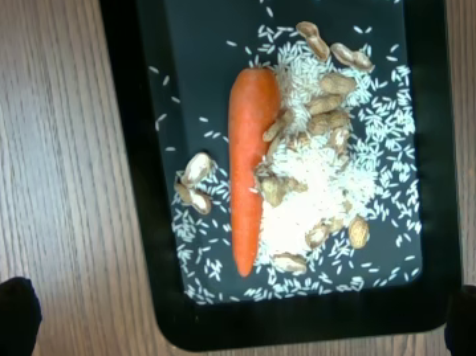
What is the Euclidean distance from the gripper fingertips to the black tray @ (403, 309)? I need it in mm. 240 mm.
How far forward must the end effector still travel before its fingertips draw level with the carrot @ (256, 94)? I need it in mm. 173 mm.
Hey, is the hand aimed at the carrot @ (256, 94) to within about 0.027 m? Yes.
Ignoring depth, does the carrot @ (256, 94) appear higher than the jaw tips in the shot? Yes.
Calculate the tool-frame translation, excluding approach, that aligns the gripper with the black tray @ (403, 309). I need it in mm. Right: 110 mm and down: 155 mm.
